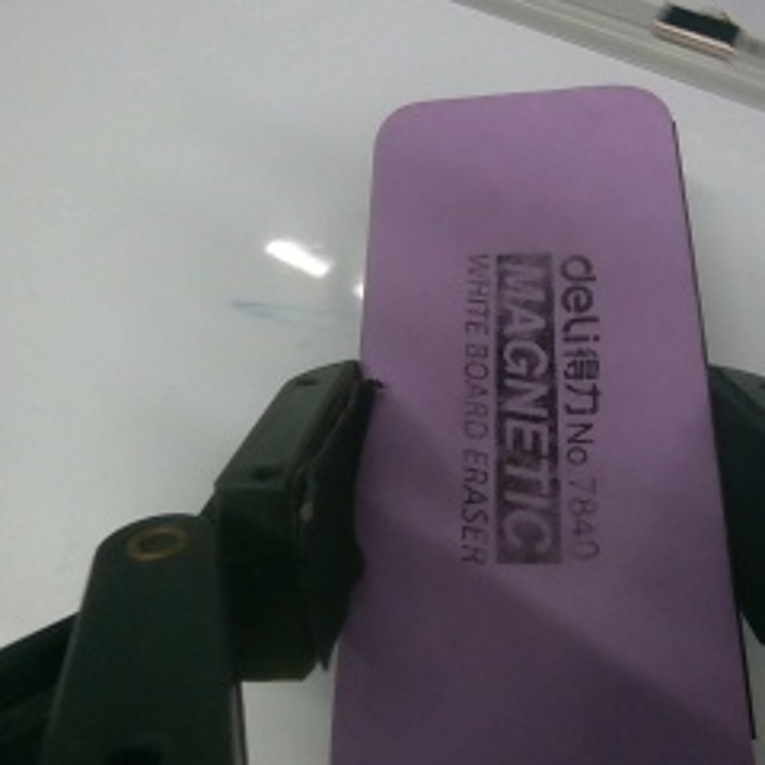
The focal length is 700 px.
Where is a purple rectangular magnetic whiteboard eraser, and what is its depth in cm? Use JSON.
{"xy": [540, 642], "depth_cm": 7.7}
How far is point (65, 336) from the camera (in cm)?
14.0
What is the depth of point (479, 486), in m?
0.083
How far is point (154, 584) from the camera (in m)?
0.059
